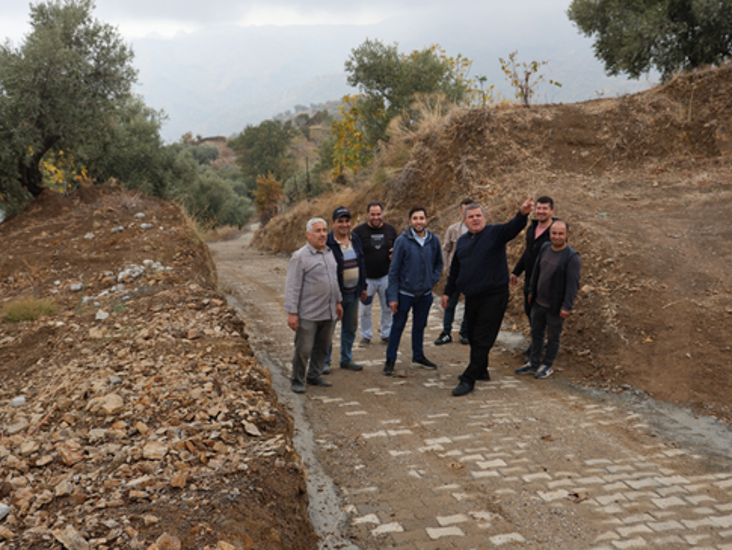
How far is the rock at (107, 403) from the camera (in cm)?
455.9
